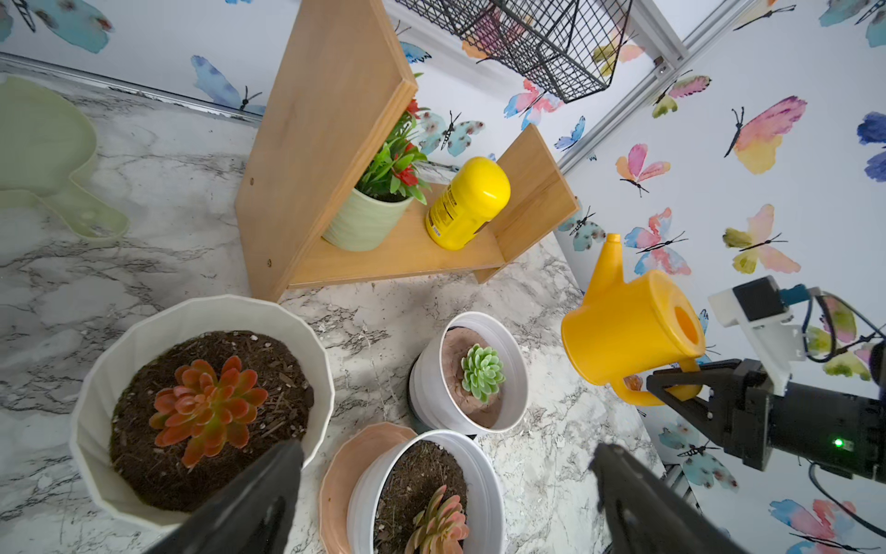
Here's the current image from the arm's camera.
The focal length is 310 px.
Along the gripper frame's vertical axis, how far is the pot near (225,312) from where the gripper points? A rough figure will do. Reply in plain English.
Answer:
You'd move 43mm down.
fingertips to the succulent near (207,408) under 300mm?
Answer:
Yes
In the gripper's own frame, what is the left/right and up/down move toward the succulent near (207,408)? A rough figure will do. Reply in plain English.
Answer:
You'd move 162mm to the left and 78mm down.
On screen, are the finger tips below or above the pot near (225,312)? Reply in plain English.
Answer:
In the image, the finger tips are below the pot near (225,312).
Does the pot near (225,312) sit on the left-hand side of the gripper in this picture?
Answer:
Yes
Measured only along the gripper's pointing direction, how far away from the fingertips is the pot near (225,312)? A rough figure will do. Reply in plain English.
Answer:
The pot near (225,312): 146mm.
